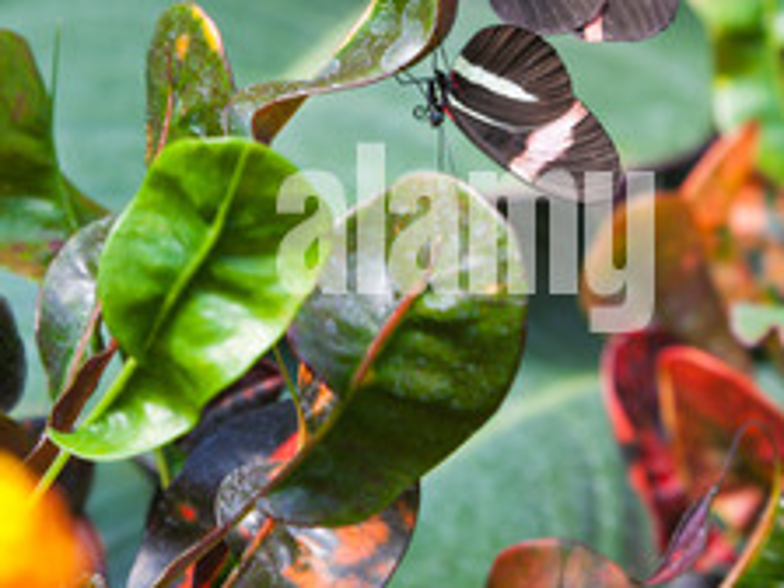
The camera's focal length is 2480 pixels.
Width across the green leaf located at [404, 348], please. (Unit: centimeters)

3.2 cm

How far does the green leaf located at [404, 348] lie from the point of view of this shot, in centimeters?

36.8 cm

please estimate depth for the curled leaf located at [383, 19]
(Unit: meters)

0.362 m

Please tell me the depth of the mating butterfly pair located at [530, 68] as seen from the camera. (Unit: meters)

0.384 m

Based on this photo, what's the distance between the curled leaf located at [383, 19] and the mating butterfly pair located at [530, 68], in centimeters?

3.2 cm

